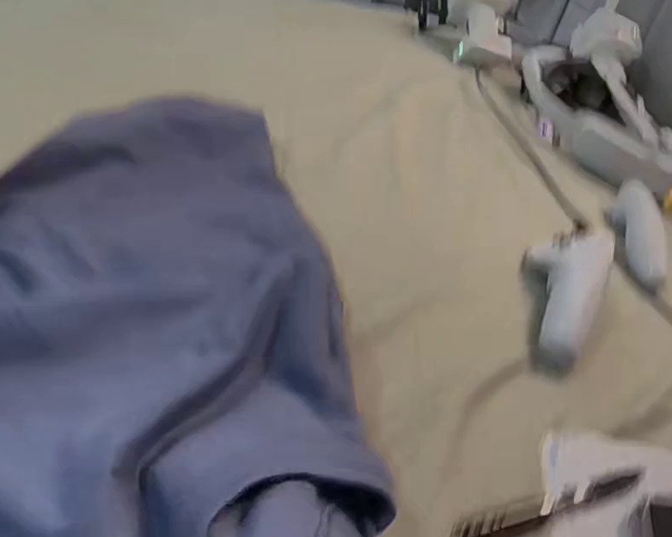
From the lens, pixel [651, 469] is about 24 cm away.
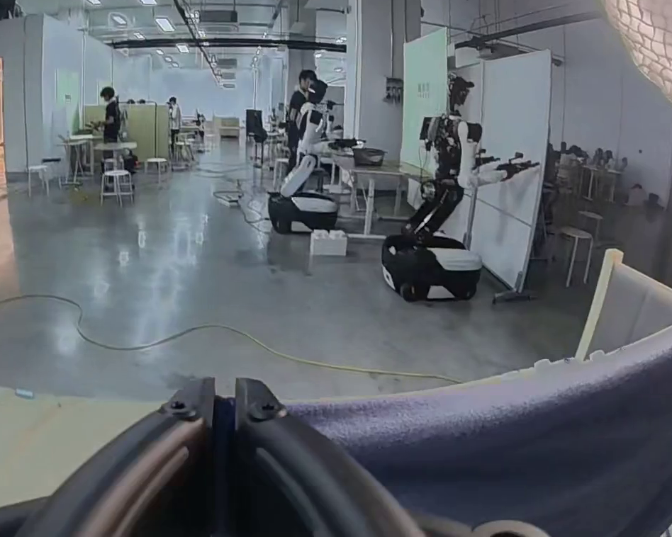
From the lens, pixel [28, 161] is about 494 cm away.
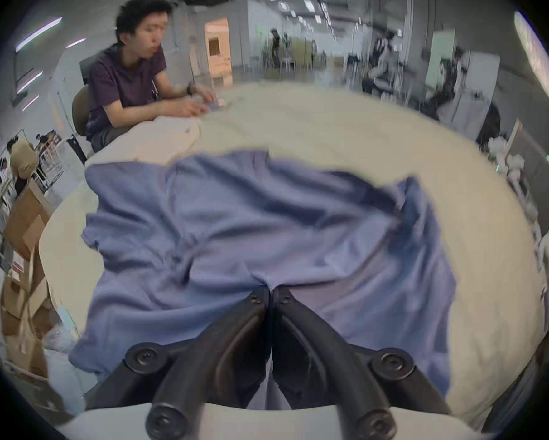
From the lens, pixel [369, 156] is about 28 cm away.
